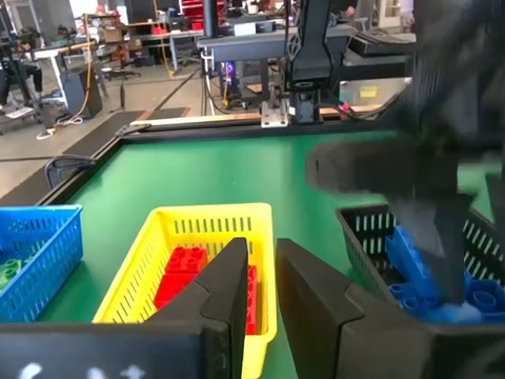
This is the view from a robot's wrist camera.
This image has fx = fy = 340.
(1) Turning the image 90 degrees clockwise, in which half would the blue basket at pixel (x=12, y=232) land, bottom or top?
Solution: top
(2) A card covers exactly one half of the image, right or left. Which half must it be if the part of the blue basket at pixel (x=12, y=232) is hidden?
Solution: left
